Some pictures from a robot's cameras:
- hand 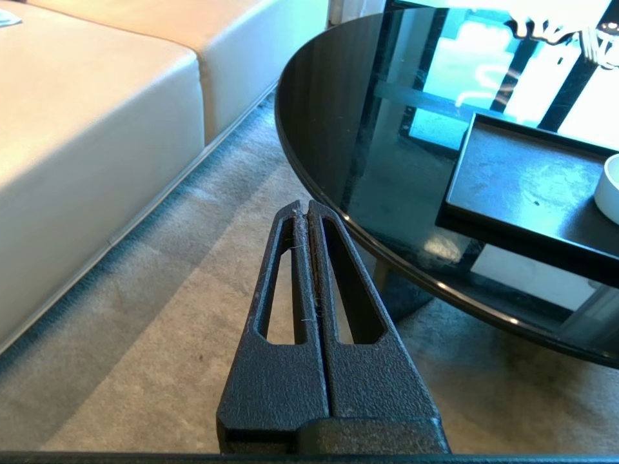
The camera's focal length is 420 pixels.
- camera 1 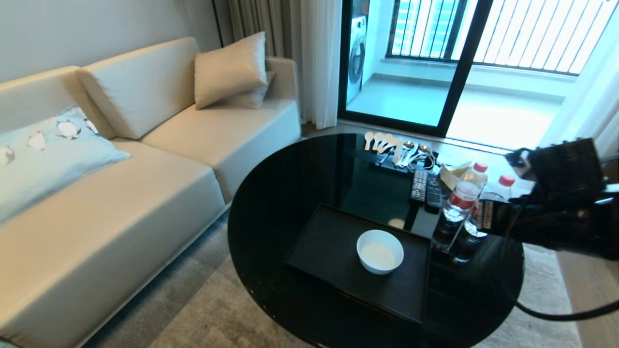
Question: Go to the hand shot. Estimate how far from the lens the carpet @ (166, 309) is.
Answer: It's about 90.8 cm away.

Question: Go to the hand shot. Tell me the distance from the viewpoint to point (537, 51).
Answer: 92.8 cm, roughly.

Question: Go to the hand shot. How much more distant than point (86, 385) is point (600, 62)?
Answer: By about 13.8 cm.

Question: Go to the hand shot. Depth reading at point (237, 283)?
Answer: Close to 98.8 cm.

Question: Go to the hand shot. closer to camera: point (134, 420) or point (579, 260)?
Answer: Point (579, 260), I think.

